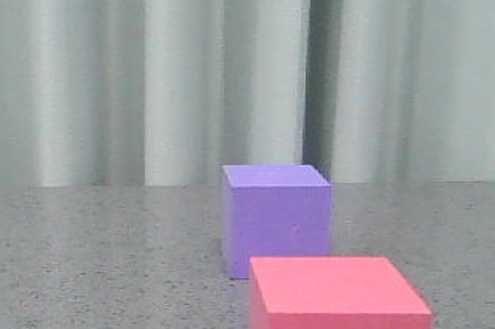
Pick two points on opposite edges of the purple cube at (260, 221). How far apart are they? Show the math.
Physical span: about 6.6 cm
Endpoints: (223, 221), (331, 221)
Span in pixels = 331 - 223 = 108 px
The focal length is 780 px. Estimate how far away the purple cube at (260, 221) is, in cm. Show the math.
Distance from the camera = focal length * physical span / span in pixels = 780 * 6.6 / 108 = 47.7 cm
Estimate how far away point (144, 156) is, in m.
0.73
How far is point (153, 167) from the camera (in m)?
0.72
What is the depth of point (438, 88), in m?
0.73
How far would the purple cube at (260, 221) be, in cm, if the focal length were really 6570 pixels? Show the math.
Distance from the camera = focal length * physical span / span in pixels = 6570 * 6.6 / 108 = 401.5 cm
